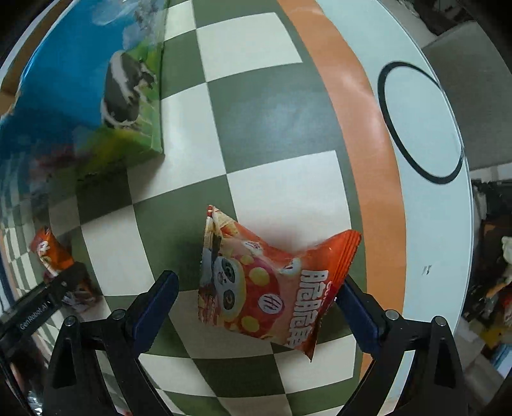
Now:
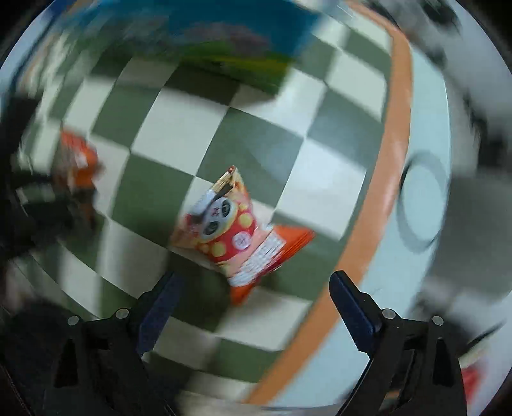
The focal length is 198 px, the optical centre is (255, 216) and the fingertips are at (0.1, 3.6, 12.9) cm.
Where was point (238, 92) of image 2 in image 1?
[129, 183]
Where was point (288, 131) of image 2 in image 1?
[202, 182]
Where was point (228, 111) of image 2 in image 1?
[134, 209]
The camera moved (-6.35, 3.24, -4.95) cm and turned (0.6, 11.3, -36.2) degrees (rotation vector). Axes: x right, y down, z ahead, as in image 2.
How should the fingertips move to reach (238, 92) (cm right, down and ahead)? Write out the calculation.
Match in image 1: (129, 183)
Lens distortion: too large to triangulate
Depth by eye ≈ 15.4 cm
Right of the camera ≈ -1.5 cm
Down from the camera ≈ -11.3 cm
From the fingertips = (right, down, depth) - fingertips = (-1.5, -11.3, 15.4) - (0.1, 3.6, 12.9) = (-1.6, -14.9, 2.5) cm
Between the fingers? no
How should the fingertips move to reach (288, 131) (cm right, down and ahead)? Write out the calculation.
Match in image 1: (202, 182)
Lens distortion: small
With the camera's turn undone = (202, 182) rotated by (-0.6, -11.3, 36.2) degrees = (193, 143)
Shift in x = 193 - 288 = -95 px
Pixels from centre = 193 - 255 = -62 px
Depth = (focal length · move right - pixels from centre · move ahead) / shift = (198 · (-6.35) - (-62) · (-4.95)) / (-95) = (-1257.3 - 306.9) / (-95) = -1564.2 / (-95) = 16.5 cm
Right of the camera ≈ 3.0 cm
Down from the camera ≈ -7.7 cm
From the fingertips = (right, down, depth) - fingertips = (3.0, -7.7, 16.5) - (0.1, 3.6, 12.9) = (2.9, -11.3, 3.6) cm
Between the fingers? no
